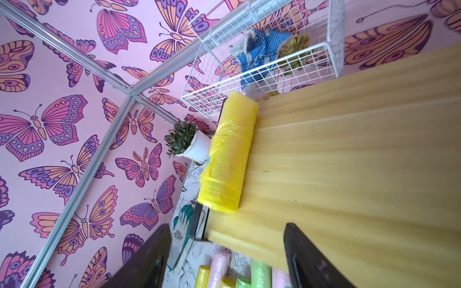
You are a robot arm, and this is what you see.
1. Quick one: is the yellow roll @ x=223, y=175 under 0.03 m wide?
no
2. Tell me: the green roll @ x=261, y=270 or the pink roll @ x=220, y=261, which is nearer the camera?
the green roll
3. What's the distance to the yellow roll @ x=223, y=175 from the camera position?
about 18.0 cm
